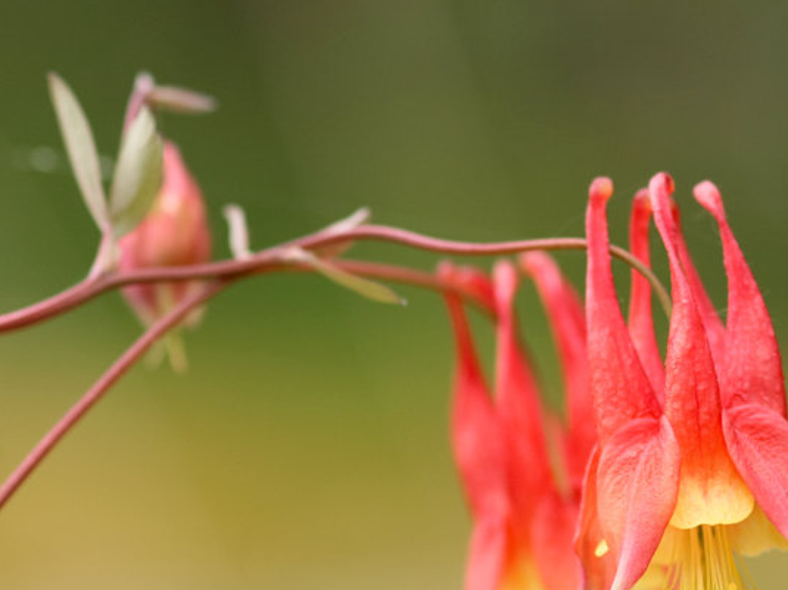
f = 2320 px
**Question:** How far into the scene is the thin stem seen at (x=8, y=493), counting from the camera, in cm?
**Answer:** About 16.1 cm.

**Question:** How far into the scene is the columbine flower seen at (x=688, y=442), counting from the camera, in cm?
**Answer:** About 16.0 cm.

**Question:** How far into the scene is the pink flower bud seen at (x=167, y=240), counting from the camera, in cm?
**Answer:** About 19.1 cm.

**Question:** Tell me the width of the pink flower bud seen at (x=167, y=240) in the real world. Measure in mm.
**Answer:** About 8 mm.

